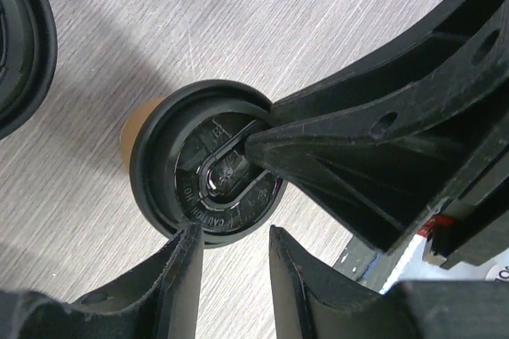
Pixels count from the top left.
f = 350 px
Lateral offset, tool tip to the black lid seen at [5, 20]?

left by 0.072 m

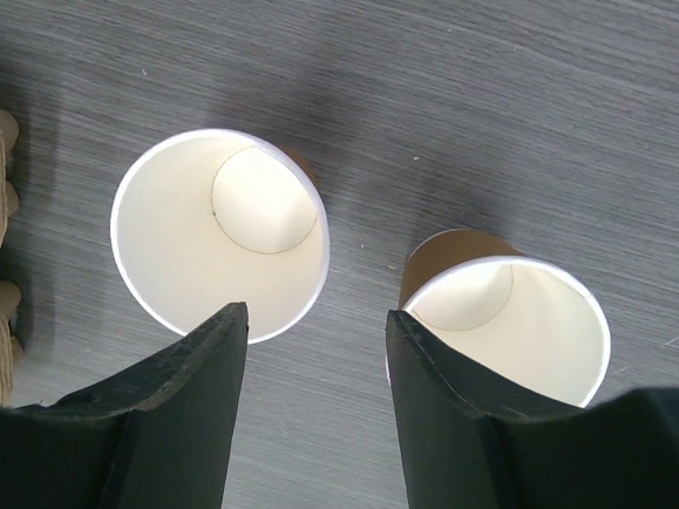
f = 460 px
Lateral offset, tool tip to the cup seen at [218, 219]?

left by 0.059 m

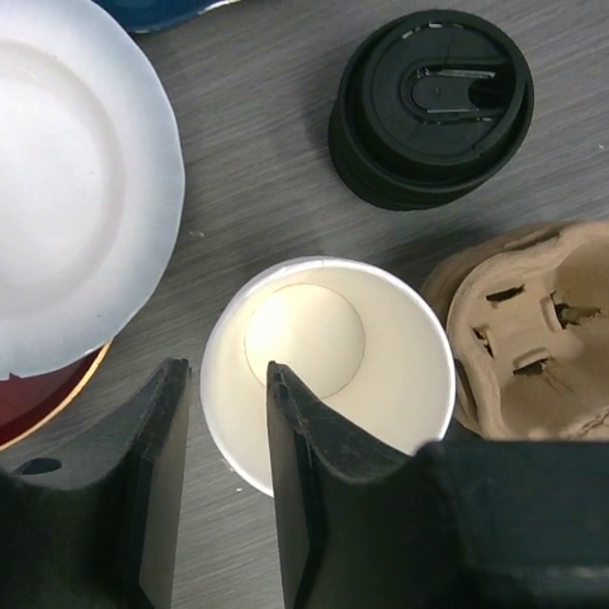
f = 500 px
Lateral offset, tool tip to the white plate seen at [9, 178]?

left by 0.125 m

